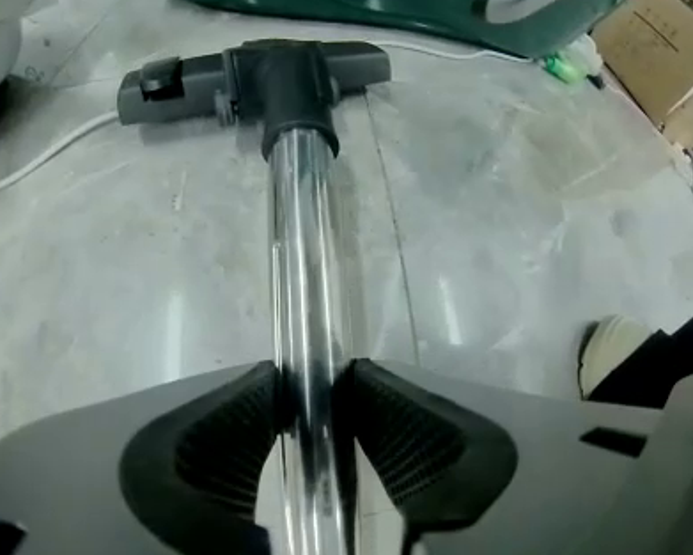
wand visible? yes
What distance separates the spot at pixel [486, 227] from the camera? A rough figure will do. around 238 mm
At which pixel can you see the nozzle, and how far away, in millimetres? Don't guess: give 'not visible' if it isn't shown. [250, 78], 133 mm
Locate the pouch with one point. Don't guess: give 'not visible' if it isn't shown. not visible
